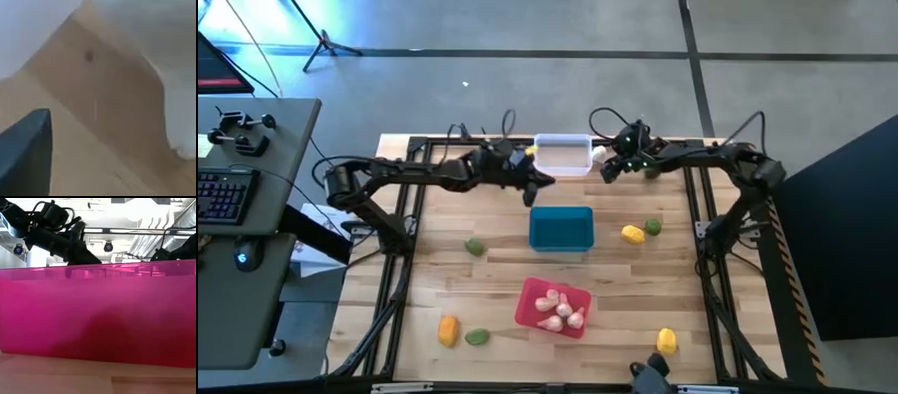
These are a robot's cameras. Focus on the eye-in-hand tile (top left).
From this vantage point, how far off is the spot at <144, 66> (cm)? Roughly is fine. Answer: 15
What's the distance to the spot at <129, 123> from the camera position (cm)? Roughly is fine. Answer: 15
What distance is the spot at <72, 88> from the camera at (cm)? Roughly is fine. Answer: 15
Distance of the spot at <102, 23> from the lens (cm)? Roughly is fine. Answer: 16
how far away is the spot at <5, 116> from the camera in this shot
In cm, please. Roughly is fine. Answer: 16
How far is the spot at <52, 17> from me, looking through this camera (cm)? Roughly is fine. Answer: 15
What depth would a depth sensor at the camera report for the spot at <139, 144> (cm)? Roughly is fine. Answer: 14
